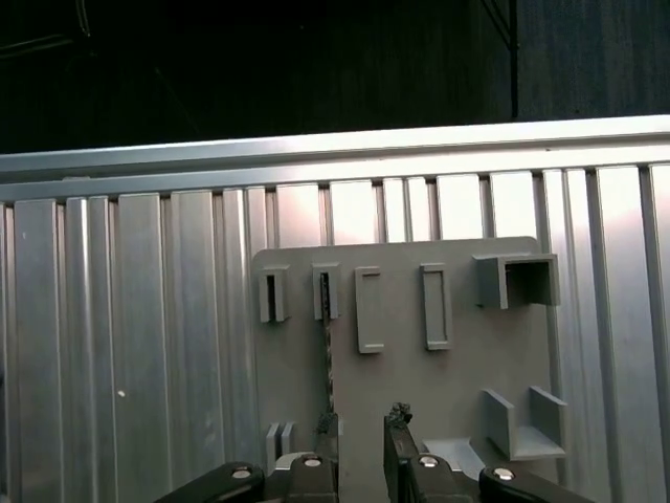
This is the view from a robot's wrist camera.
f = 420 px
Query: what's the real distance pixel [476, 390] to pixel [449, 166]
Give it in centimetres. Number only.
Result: 16.3
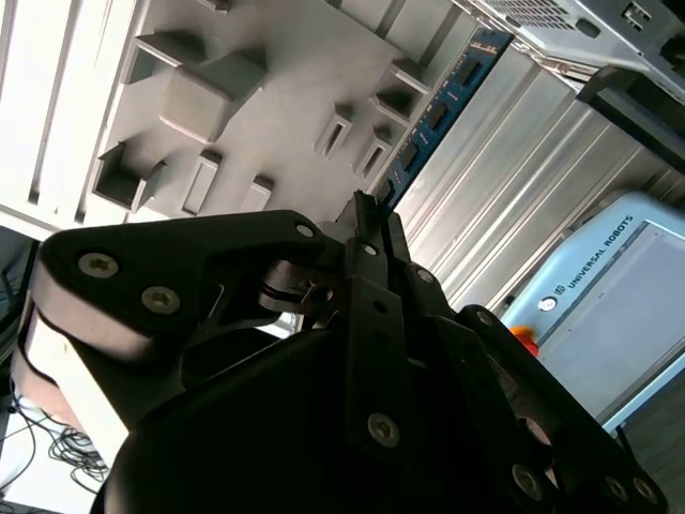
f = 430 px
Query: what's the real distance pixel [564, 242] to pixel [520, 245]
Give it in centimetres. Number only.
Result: 4.4
